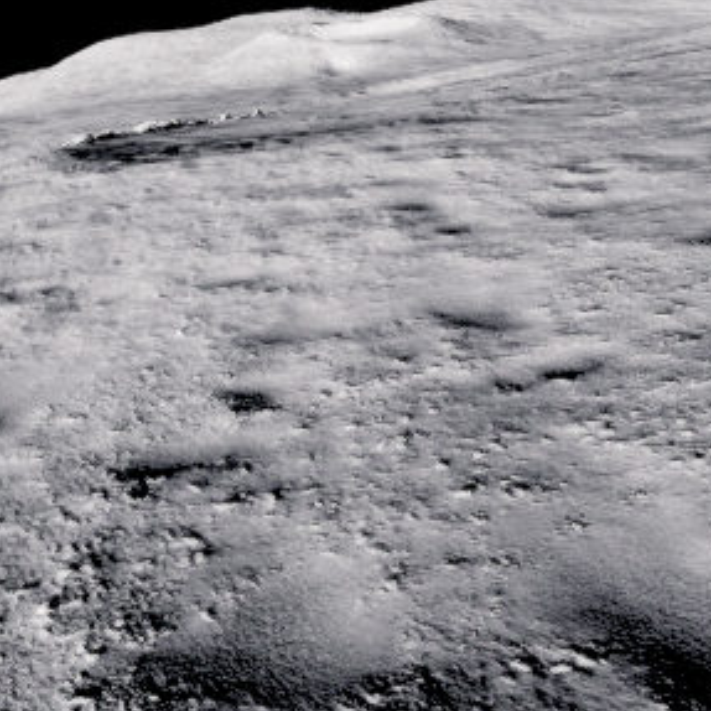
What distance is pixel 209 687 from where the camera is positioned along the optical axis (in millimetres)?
3226

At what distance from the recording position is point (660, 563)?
3408 mm

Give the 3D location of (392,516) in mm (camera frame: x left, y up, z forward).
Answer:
(-176, -757, 4145)

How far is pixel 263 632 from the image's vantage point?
3.47 meters

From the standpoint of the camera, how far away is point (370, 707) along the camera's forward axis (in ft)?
9.77

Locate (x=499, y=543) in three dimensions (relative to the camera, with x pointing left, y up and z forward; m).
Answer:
(-0.63, -0.80, 3.75)

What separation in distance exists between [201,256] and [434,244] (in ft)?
10.4

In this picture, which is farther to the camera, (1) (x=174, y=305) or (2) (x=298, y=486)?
(1) (x=174, y=305)

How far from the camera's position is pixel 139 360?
7280 mm

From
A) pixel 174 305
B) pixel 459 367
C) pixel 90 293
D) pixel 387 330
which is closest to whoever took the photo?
pixel 459 367

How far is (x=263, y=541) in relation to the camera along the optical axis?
13.6 ft

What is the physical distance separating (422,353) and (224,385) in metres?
1.59

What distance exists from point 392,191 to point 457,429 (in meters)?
6.86

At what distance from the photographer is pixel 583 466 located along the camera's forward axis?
425 centimetres

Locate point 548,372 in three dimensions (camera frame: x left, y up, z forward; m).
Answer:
(-1.30, -0.07, 5.50)

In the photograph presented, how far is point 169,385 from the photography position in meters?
6.60

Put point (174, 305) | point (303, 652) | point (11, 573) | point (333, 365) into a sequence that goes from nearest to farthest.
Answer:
point (303, 652) → point (11, 573) → point (333, 365) → point (174, 305)

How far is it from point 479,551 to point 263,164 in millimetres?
12097

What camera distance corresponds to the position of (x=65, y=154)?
73.5ft

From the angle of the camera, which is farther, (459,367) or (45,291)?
(45,291)

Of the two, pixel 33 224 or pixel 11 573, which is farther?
pixel 33 224

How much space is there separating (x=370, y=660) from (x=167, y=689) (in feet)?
2.57

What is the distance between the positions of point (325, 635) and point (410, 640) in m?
0.35
